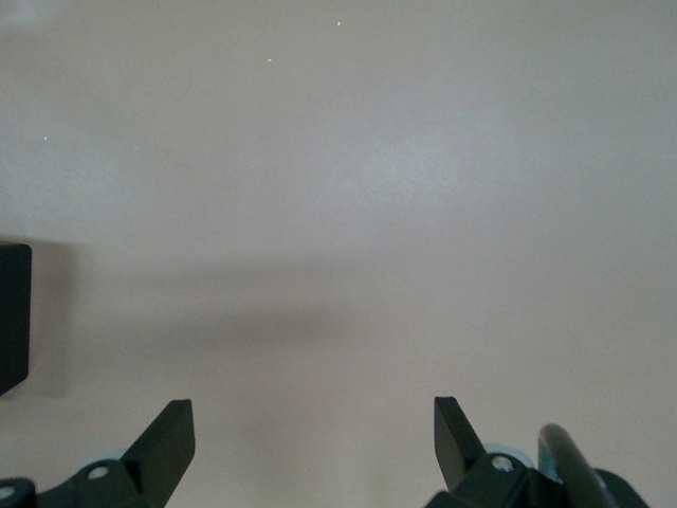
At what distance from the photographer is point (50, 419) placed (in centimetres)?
67.7

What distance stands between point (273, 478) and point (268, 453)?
0.152ft

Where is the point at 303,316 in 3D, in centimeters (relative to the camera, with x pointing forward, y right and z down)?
(64.3, -6.0, 9.6)

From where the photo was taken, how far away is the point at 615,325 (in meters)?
0.631

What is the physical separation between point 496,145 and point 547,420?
44.2cm

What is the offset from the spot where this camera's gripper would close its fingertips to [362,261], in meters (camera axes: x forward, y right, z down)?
(0.466, 0.043, -0.050)

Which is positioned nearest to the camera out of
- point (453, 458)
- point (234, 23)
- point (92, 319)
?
point (453, 458)

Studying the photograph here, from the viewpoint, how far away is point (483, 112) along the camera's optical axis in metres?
0.598

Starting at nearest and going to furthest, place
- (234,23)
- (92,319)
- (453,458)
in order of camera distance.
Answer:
(453,458), (234,23), (92,319)

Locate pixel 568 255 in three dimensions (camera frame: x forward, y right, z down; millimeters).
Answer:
(620, 346, 0)

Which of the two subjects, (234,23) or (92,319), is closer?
(234,23)

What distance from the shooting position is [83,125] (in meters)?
0.616

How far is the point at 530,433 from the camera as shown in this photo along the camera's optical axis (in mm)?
656

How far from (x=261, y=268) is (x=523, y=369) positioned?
0.441 m

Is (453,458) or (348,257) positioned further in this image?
(348,257)

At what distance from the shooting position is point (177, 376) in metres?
0.661

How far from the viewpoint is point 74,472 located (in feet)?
2.257

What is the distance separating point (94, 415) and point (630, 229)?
90.3 centimetres

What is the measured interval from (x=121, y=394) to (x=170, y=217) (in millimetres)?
306

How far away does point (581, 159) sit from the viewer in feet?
1.976

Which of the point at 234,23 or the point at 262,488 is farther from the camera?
the point at 262,488

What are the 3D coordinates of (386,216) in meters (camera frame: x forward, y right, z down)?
(0.621, 0.069, -0.059)

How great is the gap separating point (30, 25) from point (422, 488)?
940 mm

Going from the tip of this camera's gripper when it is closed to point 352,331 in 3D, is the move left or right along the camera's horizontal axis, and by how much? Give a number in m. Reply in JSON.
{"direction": "right", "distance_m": 0.029}

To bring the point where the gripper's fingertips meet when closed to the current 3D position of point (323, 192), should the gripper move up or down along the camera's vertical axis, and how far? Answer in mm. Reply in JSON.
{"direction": "up", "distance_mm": 156}

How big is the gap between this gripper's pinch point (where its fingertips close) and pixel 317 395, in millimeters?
522

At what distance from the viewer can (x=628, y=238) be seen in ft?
2.016
